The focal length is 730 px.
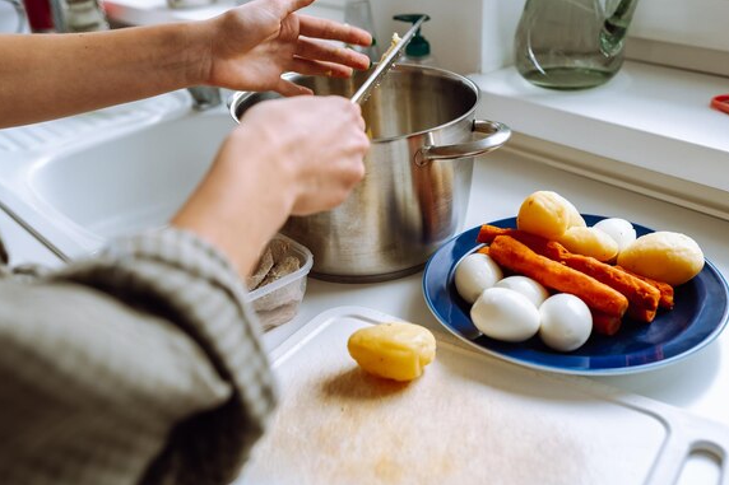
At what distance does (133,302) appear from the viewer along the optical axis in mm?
324

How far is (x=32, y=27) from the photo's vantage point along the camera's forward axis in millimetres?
1455

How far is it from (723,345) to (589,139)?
34cm

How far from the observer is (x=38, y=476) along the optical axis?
0.96 ft

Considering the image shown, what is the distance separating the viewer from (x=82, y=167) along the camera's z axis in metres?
1.10

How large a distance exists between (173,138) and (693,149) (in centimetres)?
78

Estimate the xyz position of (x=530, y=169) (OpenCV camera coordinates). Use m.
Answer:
(0.22, -0.09, 0.96)

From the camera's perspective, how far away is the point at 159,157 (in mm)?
1198

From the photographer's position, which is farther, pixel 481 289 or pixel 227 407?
pixel 481 289

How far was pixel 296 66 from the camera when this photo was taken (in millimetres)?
783

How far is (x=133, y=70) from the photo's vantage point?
717mm

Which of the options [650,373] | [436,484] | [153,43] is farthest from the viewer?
[153,43]

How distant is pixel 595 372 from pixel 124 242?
1.26 ft

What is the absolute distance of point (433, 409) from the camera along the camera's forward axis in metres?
0.57

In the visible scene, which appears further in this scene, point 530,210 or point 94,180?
point 94,180

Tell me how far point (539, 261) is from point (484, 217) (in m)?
0.20

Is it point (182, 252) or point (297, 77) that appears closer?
point (182, 252)

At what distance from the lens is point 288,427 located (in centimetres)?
56

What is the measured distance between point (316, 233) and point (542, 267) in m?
0.21

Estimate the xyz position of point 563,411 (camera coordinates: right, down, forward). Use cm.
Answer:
(15, 13, 56)

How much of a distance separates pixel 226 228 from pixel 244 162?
5 centimetres

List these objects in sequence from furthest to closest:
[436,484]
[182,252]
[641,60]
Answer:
[641,60] → [436,484] → [182,252]

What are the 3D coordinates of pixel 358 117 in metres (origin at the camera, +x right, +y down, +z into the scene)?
(0.00, -0.09, 0.52)
